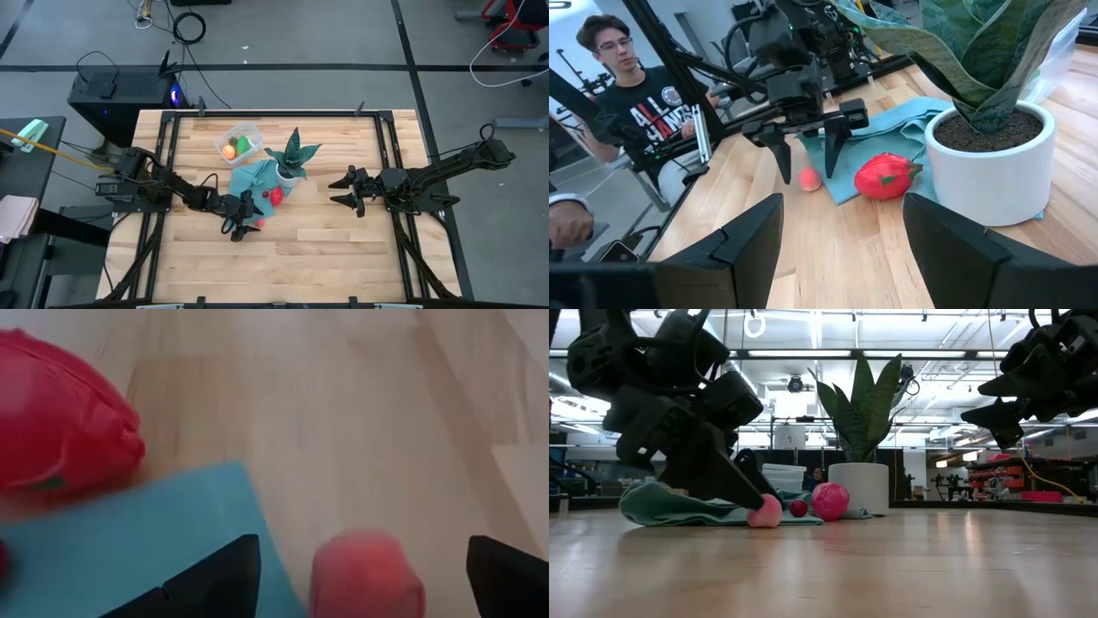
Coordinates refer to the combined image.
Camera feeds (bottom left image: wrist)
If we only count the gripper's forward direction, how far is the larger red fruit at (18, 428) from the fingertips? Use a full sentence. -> Along the gripper's pointing direction, the larger red fruit at (18, 428) lies ahead of the fingertips by 0.5 cm.
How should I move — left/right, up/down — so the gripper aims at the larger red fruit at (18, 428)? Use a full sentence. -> To face the larger red fruit at (18, 428) head-on, the hand should translate 9.0 cm to the left and 3.5 cm up.
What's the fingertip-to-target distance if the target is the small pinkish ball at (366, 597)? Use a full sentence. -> The gap between the jaw tips and the small pinkish ball at (366, 597) is about 1.4 cm.
